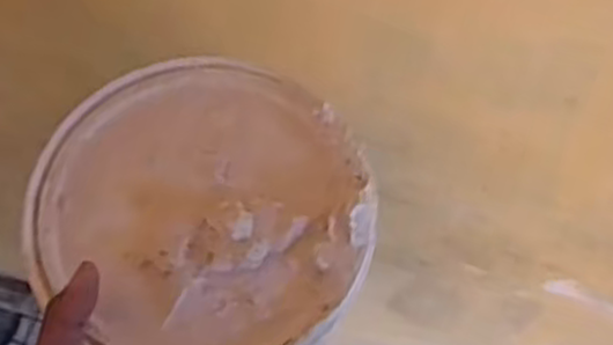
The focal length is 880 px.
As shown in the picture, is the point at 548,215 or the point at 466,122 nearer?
the point at 466,122

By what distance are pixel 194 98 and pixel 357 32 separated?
121mm

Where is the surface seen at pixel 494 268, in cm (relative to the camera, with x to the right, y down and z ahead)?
(19.3, 9.8, 89.9)

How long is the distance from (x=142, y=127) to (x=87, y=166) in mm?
36

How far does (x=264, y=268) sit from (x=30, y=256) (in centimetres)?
12.0

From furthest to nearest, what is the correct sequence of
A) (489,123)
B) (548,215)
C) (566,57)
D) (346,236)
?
(548,215) → (489,123) → (566,57) → (346,236)

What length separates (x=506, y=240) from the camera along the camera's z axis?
836mm

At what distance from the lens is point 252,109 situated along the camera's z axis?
0.499 metres

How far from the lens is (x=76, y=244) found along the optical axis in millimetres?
470

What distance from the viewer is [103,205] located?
1.575 ft

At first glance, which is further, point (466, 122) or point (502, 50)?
point (466, 122)

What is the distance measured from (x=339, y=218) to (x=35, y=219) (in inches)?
6.25

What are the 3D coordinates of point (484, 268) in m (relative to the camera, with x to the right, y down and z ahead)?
(0.183, 0.098, 0.903)

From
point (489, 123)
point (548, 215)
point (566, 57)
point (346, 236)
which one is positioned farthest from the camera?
point (548, 215)

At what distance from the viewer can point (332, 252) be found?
1.501 ft

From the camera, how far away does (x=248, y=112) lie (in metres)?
0.500

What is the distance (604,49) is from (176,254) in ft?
0.886

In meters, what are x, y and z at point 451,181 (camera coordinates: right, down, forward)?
(0.124, 0.007, 0.752)

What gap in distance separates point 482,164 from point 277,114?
0.271 metres

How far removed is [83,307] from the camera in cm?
43.1

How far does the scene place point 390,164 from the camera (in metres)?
0.724

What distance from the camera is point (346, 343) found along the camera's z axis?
4.906 feet

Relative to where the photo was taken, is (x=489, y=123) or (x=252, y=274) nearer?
(x=252, y=274)
